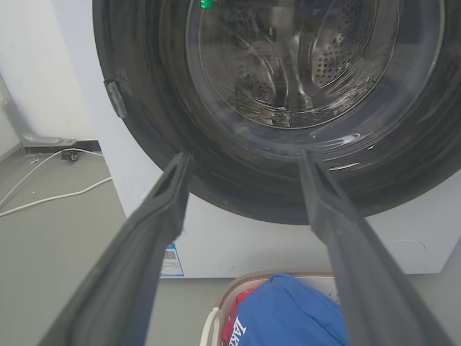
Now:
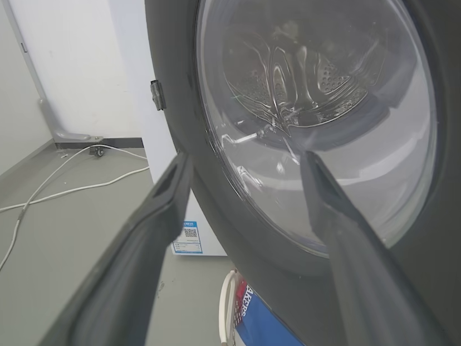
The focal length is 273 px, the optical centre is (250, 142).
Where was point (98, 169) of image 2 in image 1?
[71, 176]
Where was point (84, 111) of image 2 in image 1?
[54, 111]
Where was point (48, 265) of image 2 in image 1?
[8, 291]
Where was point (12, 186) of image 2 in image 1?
out of view
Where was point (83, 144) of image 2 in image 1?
[55, 147]
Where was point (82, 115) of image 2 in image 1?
[52, 116]
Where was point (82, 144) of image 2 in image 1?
[54, 148]
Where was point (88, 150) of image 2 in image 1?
[60, 155]
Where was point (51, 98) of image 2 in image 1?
[17, 99]
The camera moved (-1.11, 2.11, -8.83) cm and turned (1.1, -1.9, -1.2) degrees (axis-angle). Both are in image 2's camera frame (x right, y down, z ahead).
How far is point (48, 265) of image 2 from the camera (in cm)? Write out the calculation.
In image 1: (8, 291)
Lens distortion: too large to triangulate
Depth by eye ≈ 70.7 cm
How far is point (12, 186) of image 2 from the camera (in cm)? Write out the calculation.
In image 1: out of view, so can't triangulate
Depth by eye ≈ 101.5 cm
